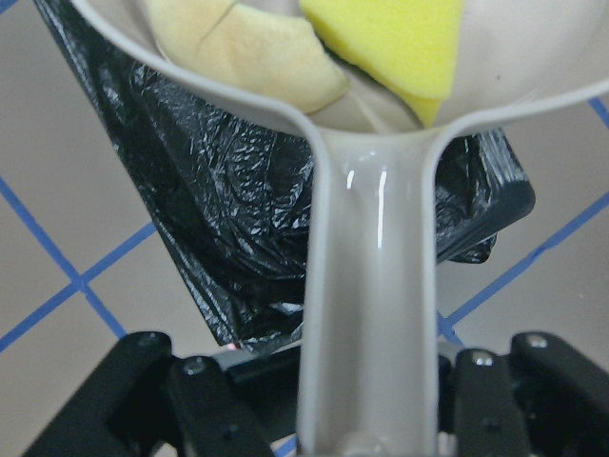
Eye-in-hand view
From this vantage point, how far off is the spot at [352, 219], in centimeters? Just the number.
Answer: 12.8
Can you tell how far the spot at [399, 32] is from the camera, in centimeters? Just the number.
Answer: 17.8
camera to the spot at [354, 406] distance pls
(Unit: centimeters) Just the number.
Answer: 11.7
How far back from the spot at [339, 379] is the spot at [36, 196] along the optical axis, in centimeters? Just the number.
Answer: 27.9
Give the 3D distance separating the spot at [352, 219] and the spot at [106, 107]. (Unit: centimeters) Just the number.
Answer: 15.4
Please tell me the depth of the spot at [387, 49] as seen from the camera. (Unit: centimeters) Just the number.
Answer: 17.8
